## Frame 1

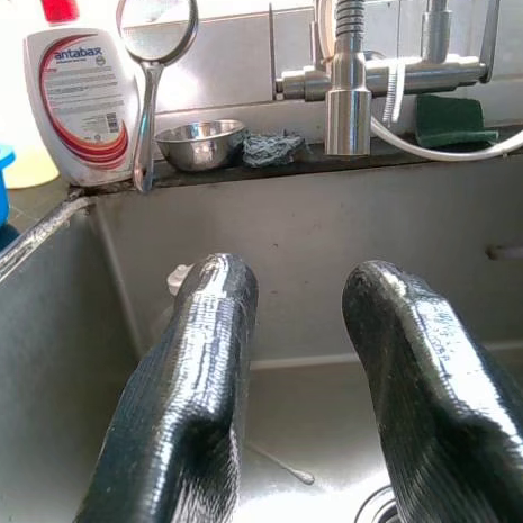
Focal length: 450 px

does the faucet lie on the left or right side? Right.
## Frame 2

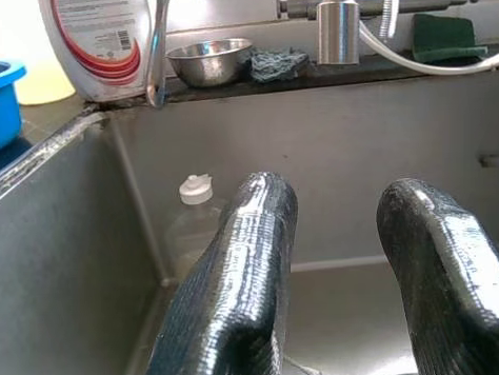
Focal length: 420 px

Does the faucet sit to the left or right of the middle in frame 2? Right.
